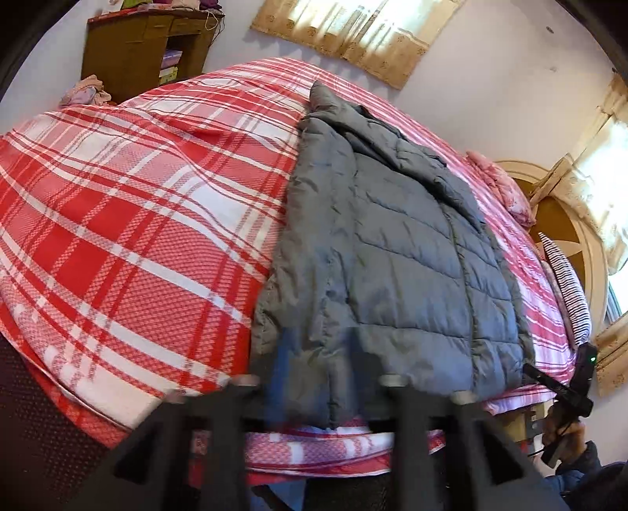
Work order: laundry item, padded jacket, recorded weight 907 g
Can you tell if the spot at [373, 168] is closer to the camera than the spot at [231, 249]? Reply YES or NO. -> NO
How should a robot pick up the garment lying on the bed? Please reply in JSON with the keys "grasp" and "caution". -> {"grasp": "Pinch a thick fold of the padded fabric near the collar or shoulders and lift slowly", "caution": "Avoid catching the bedspread underneath or snagging the fabric"}
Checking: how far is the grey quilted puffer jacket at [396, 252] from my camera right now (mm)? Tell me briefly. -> The depth of the grey quilted puffer jacket at [396, 252] is 230 mm.
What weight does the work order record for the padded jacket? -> The recorded weight is 907 g.
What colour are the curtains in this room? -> Beige or cream
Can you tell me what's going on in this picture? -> A grey quilted jacket is laid out on a bed with a red and white checked cover, with dark gripper parts in the foreground and a person's hand holding a black device at the right.
